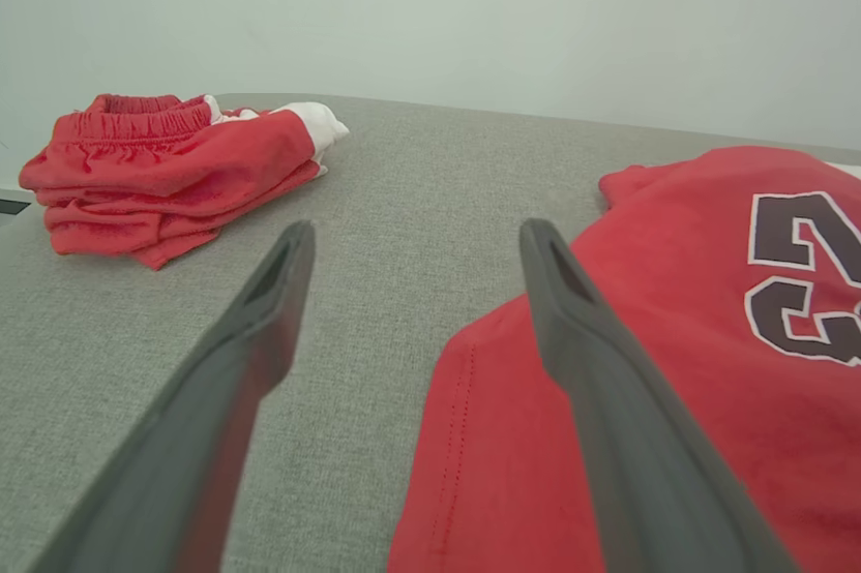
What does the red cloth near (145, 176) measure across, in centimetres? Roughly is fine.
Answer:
12 cm.
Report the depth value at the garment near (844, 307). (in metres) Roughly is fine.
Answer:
0.24 m.
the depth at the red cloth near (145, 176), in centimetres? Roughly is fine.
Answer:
25 cm.
